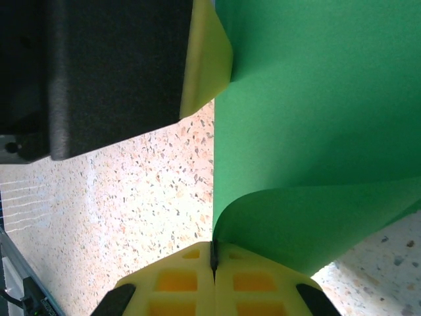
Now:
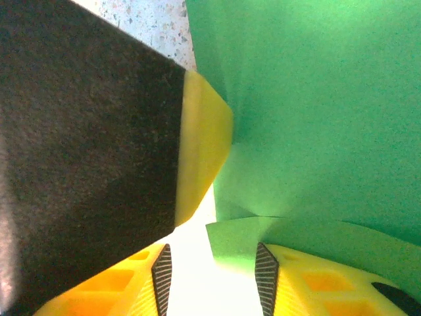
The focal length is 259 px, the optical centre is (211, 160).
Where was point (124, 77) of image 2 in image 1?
out of view
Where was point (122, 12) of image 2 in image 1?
out of view
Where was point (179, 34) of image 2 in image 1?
out of view
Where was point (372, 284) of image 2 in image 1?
on the gripper
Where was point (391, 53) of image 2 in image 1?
out of view
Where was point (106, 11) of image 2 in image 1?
out of view
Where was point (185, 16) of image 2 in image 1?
out of view
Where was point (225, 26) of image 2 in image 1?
out of view
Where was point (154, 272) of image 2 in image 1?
on the gripper
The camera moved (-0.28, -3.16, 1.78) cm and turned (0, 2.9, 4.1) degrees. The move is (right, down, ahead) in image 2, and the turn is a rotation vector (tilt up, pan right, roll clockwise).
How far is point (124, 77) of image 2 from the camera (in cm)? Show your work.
In image 1: out of view, so can't triangulate
Estimated depth: about 4.4 cm
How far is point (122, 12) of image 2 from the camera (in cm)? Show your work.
In image 1: out of view, so can't triangulate
Estimated depth: about 11.8 cm
